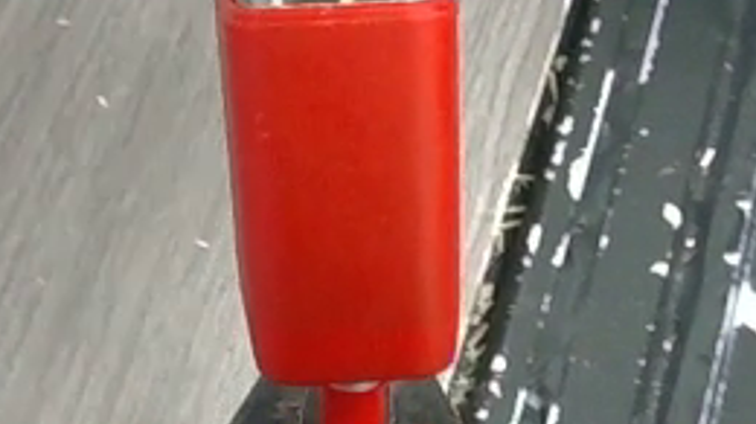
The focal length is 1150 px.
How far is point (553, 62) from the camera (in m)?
0.32
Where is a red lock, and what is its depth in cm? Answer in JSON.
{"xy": [338, 82], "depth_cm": 8.2}
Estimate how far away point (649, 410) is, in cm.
29.6
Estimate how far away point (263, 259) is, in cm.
8.8
